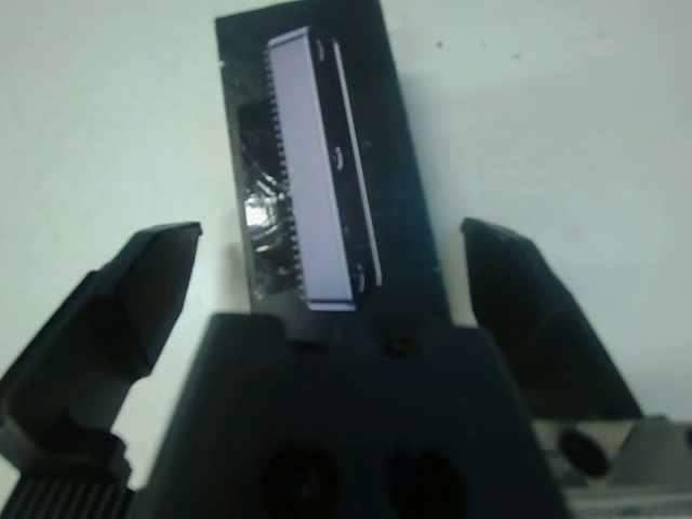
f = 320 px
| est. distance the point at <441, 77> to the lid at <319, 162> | 0.077 meters |
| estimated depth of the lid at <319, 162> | 0.092 meters |
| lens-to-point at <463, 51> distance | 0.131 meters |
